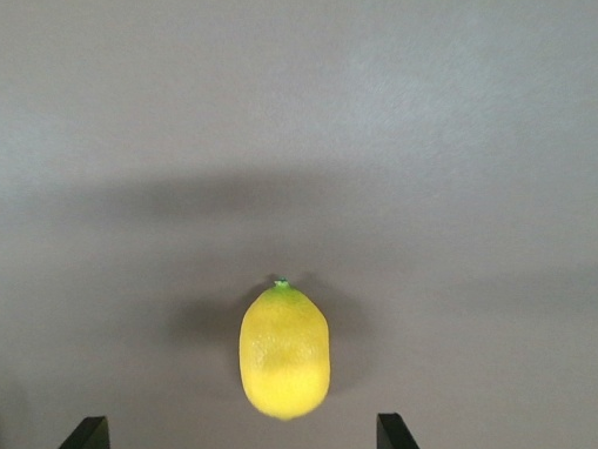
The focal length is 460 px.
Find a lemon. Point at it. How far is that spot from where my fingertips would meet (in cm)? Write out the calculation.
Where the fingertips would meet: at (244, 420), depth ≈ 16.4 cm
Lemon: at (286, 370), depth ≈ 27.7 cm
Forward = object depth - fingertip depth = 27.7 - 16.4 = 11.3 cm
Right of the fingertips ≈ 1.8 cm
Down from the fingertips ≈ 1.1 cm
Straight-line distance = sqrt(forward^2 + right^2 + down^2) = sqrt(11.3^2 + 1.8^2 + 1.1^2) = 11.5 cm
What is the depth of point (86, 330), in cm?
35.1
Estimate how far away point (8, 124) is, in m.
0.321
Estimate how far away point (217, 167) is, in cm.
31.2
